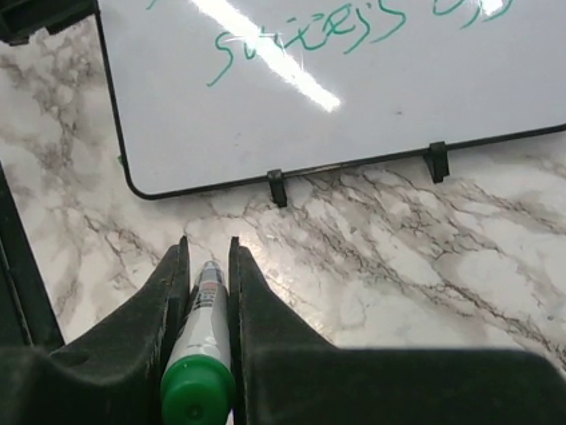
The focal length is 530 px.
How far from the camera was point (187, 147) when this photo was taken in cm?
50.8

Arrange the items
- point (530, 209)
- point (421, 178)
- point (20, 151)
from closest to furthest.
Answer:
1. point (530, 209)
2. point (421, 178)
3. point (20, 151)

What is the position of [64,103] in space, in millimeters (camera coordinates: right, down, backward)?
(-285, -142, -654)

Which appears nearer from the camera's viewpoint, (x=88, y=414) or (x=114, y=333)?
(x=88, y=414)

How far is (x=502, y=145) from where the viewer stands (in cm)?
50.1

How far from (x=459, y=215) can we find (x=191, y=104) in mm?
266

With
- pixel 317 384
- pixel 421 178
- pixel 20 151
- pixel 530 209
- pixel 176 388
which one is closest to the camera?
pixel 317 384

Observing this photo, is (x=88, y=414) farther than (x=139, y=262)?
No

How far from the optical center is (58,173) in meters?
0.589

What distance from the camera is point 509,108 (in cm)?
46.2

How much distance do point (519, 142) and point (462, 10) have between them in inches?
5.24

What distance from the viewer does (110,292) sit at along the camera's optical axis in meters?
0.491

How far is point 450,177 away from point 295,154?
0.467ft

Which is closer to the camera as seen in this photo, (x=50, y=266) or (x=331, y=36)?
(x=331, y=36)

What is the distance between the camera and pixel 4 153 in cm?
62.5

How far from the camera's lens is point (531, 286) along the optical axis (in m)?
0.427

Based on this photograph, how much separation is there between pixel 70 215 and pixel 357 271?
311mm

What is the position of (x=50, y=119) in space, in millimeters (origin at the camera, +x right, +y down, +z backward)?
(-299, -119, -642)

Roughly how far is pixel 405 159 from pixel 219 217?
0.187 meters

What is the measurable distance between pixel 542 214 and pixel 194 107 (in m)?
0.323

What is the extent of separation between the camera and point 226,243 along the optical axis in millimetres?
496

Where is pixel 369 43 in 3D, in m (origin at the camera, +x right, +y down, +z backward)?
(0.076, -0.151, -0.471)

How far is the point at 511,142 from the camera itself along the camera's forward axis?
500mm
